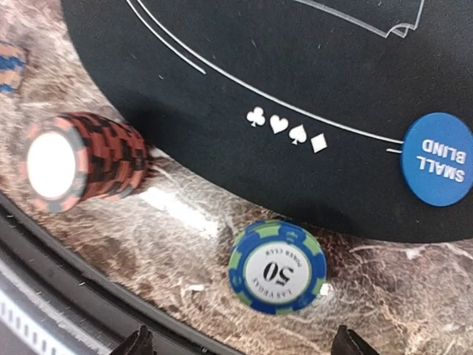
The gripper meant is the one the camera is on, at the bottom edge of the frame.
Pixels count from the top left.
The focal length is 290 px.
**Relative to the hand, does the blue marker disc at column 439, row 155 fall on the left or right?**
Going by the photo, right.

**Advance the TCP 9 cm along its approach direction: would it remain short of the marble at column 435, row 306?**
No

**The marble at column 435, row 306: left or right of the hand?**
It's right for the marble at column 435, row 306.

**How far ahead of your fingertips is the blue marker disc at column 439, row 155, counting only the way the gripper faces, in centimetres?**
Roughly 5.7 cm ahead of the tips.

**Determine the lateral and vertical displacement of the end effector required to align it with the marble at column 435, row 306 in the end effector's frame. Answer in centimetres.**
Move 11.6 cm to the right and 2.9 cm down.

